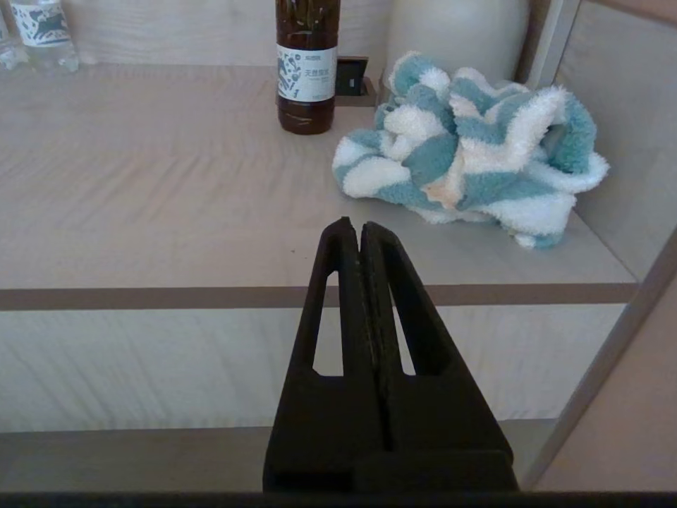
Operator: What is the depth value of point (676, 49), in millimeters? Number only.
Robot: 296
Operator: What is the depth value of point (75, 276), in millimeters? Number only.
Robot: 312
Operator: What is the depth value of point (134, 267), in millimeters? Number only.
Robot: 324
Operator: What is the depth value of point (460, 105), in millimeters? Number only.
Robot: 333
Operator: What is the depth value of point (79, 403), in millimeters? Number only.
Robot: 369
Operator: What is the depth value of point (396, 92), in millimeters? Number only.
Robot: 402
